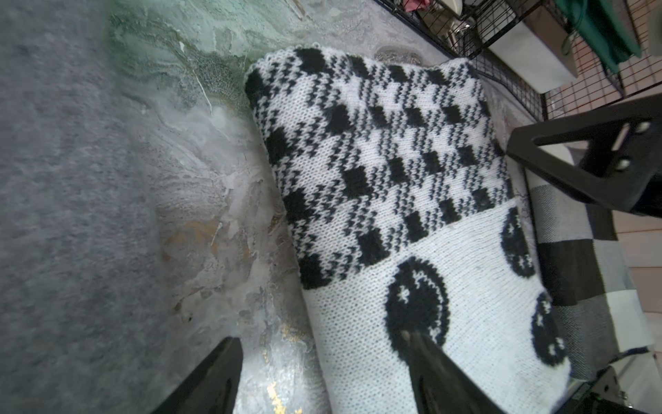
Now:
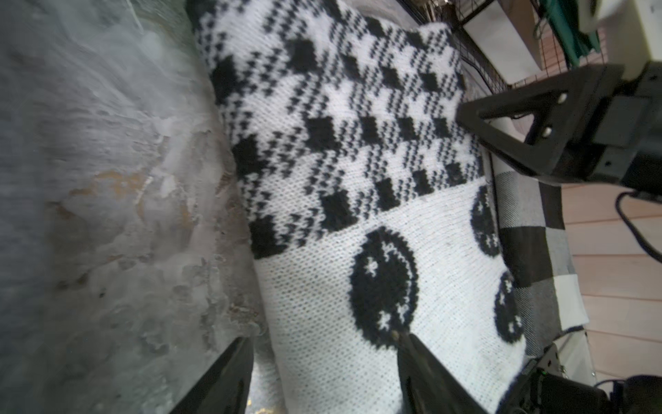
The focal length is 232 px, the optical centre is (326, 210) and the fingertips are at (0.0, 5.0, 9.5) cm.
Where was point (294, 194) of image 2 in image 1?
[335, 236]
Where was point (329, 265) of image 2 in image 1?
[366, 294]
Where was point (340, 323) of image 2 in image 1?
[378, 345]
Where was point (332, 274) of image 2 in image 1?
[369, 302]
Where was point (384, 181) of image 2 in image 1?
[412, 215]
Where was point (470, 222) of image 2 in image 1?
[500, 244]
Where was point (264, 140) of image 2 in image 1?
[309, 193]
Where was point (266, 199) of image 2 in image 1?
[313, 240]
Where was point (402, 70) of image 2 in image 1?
[425, 108]
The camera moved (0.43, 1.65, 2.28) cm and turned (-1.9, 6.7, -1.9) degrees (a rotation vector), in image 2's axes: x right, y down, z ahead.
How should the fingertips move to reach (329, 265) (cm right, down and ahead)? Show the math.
Match in image 1: (366, 294)
Lens distortion: small, but non-square pixels can throw off triangulation
Depth ≈ 11.8 cm
Right of the camera ≈ 0.2 cm
Down from the camera ≈ 2.6 cm
From the fingertips = (right, down, depth) − fingertips = (0.2, 2.6, 11.8) − (0.0, 5.0, 9.5) = (0.2, -2.4, 2.3) cm
Between the fingers? no
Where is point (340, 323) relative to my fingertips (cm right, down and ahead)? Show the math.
Match in image 1: (378, 345)
Lens distortion: small, but non-square pixels can throw off triangulation
Depth ≈ 11.7 cm
Right of the camera ≈ 0.7 cm
Down from the camera ≈ 5.4 cm
From the fingertips = (right, down, depth) − fingertips = (0.7, 5.4, 11.7) − (0.0, 5.0, 9.5) = (0.7, 0.4, 2.2) cm
Between the fingers? no
